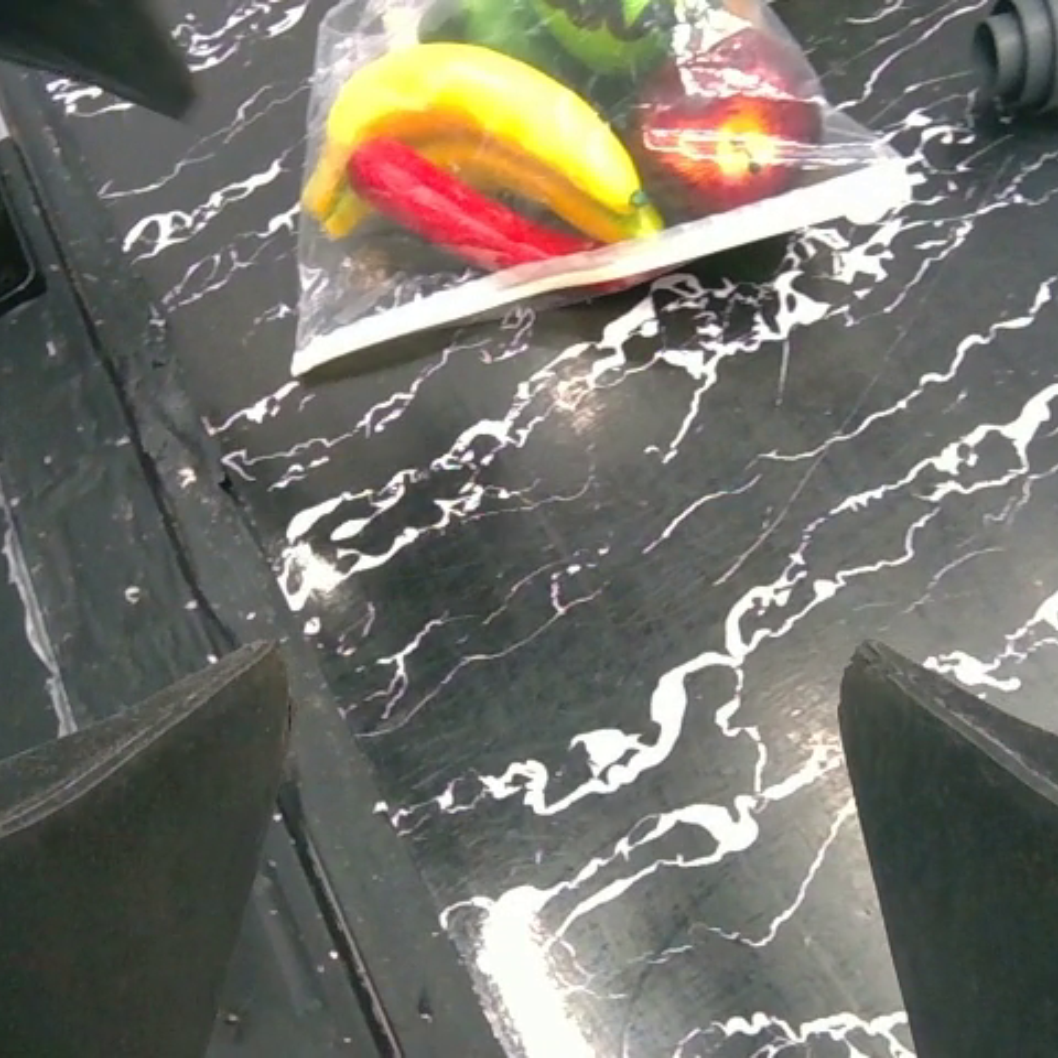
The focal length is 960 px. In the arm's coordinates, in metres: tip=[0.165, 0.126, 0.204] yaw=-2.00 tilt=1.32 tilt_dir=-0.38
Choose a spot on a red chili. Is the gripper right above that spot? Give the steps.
Red chili: pixel (413, 192)
Where the gripper would land: (667, 836)
Gap right in the picture ≈ -0.091 m
Gap up in the picture ≈ 0.260 m
Picture right, in the arm's axes = (cos(yaw), sin(yaw)) = (cos(-2.00), sin(-2.00)) = (-0.416, -0.909)
Picture up, in the arm's axes = (-sin(yaw), cos(yaw)) = (0.909, -0.416)
Move = gap right × picture right + gap up × picture up = -0.091 × (-0.416, -0.909) + 0.260 × (0.909, -0.416) = (0.274, -0.025) m
Goal = tip + move = (0.165, 0.126) + (0.274, -0.025) = (0.439, 0.101) m
Distance to move = √(0.274² + (-0.025)²) = 0.275 m
Lined up (within 0.02 m)? 0.275 ≥ 0.02, so no
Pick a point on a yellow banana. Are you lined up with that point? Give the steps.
Yellow banana: pixel (439, 93)
Where the gripper would land: (667, 836)
Gap right in the picture ≈ -0.073 m
Gap up in the picture ≈ 0.284 m
Picture right, in the arm's axes = (cos(yaw), sin(yaw)) = (cos(-2.00), sin(-2.00)) = (-0.416, -0.909)
Picture up, in the arm's axes = (-sin(yaw), cos(yaw)) = (0.909, -0.416)
Move = gap right × picture right + gap up × picture up = -0.073 × (-0.416, -0.909) + 0.284 × (0.909, -0.416) = (0.289, -0.052) m
Goal = tip + move = (0.165, 0.126) + (0.289, -0.052) = (0.454, 0.074) m
Distance to move = √(0.289² + (-0.052)²) = 0.294 m
Lined up (within 0.02 m)? 0.294 ≥ 0.02, so no
